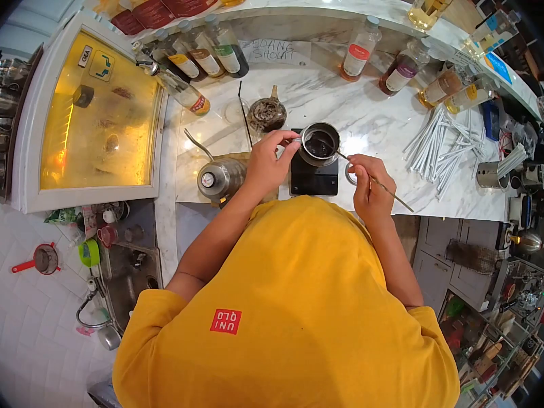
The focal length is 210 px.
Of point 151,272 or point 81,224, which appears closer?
point 81,224

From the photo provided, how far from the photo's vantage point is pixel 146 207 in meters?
0.633

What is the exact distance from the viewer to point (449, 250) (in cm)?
86.3

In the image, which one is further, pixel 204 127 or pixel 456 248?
pixel 456 248

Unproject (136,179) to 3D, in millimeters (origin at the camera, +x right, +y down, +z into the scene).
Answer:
(-389, -75, 512)

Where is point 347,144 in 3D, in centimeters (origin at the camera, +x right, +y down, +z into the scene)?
(21.7, -17.2, 55.7)

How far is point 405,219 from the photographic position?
1242 mm

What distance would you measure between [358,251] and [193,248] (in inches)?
11.70

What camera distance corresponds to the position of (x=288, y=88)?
56.6 cm

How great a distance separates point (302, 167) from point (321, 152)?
72.4cm

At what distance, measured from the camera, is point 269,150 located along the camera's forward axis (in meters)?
0.369

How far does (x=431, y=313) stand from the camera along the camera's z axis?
241 mm

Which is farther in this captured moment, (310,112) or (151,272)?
(151,272)

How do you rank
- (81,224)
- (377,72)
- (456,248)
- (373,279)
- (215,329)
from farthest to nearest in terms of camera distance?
1. (456,248)
2. (81,224)
3. (377,72)
4. (373,279)
5. (215,329)

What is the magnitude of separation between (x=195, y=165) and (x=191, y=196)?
0.098 m

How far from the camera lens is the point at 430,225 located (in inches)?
44.30

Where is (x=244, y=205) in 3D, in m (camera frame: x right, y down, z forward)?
(-0.050, 0.003, 0.385)

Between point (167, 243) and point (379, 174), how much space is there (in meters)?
0.667

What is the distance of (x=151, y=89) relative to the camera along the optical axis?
535 millimetres

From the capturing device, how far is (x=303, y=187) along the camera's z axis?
120.8 cm

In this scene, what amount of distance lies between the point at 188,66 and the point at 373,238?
650 mm

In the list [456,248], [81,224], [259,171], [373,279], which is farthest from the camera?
[456,248]

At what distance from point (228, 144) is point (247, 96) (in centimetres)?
16.0
